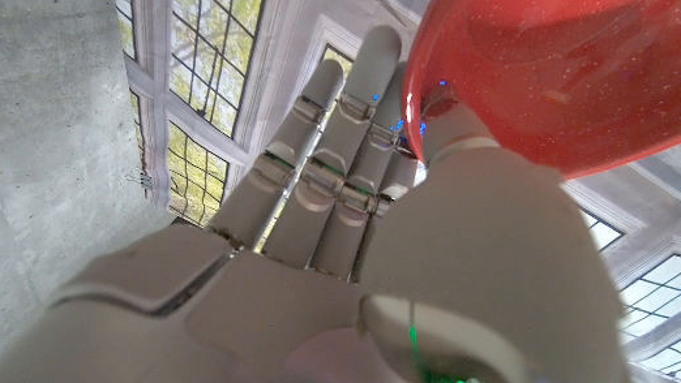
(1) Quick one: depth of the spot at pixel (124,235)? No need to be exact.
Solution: 1.17 m
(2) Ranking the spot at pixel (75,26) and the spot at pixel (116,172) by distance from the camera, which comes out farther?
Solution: the spot at pixel (116,172)
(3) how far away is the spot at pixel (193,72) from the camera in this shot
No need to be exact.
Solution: 0.57 m
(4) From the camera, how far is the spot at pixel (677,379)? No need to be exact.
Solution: 0.70 m
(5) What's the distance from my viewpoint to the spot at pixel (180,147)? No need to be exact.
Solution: 0.70 m
